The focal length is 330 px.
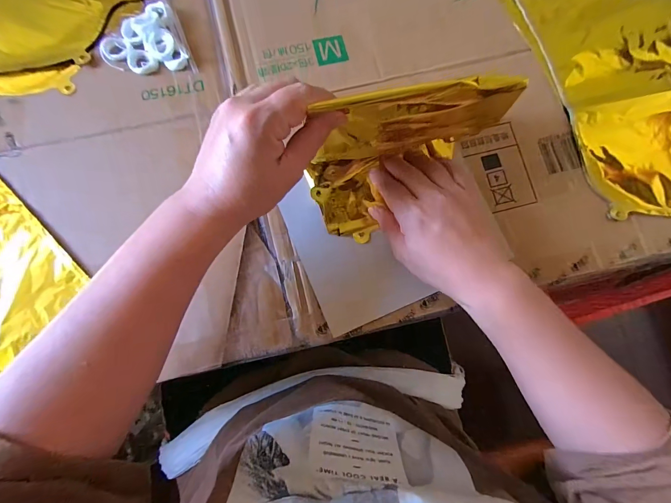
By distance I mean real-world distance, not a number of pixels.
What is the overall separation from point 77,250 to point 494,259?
37.5cm

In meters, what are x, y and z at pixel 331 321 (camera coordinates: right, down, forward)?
(-0.004, 0.066, 0.308)

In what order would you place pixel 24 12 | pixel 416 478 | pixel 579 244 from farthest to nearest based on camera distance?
pixel 24 12
pixel 579 244
pixel 416 478

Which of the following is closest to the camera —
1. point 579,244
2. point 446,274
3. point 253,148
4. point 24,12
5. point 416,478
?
point 253,148

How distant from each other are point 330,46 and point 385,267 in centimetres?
24.8

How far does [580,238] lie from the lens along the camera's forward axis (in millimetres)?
331

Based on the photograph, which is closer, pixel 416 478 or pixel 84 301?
pixel 84 301

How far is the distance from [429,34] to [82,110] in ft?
1.238

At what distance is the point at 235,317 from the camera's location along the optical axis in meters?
0.307

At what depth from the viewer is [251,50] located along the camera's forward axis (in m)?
0.358

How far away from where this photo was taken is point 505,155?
0.340 m

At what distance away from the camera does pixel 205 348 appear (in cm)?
30.0

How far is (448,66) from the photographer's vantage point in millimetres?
345

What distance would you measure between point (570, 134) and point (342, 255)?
0.272 metres

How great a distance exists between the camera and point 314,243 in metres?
0.319

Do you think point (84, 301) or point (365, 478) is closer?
point (84, 301)

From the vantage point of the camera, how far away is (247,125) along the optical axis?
19.5 centimetres

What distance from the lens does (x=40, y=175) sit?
32.5 centimetres

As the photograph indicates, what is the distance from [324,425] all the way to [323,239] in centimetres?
18.5

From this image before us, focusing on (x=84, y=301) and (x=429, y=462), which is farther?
(x=429, y=462)

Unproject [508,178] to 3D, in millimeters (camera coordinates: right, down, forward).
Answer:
(176, -74, 336)

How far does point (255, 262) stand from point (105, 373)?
0.145 meters

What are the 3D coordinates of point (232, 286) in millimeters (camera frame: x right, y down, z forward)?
(-97, 34, 310)
